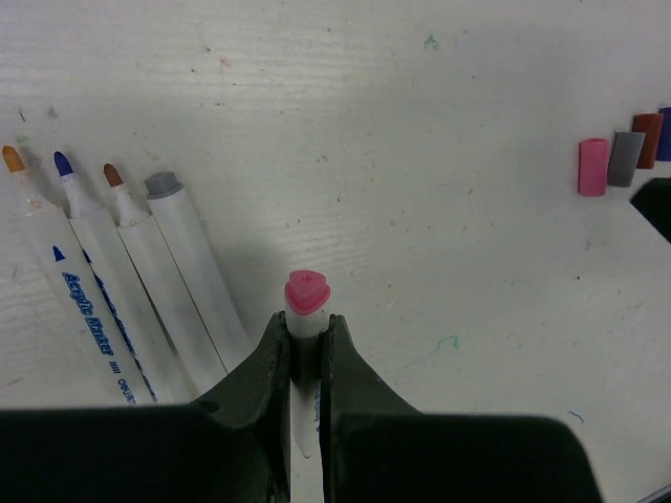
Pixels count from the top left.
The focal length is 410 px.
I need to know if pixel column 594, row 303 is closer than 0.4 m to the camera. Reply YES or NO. YES
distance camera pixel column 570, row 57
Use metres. approx. 0.199 m
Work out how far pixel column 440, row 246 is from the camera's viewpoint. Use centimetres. approx. 20.1 cm
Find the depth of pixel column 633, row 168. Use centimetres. approx. 22.5 cm
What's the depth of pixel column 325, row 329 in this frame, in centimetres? approx. 12.1 cm
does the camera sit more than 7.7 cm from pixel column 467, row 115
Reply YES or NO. YES
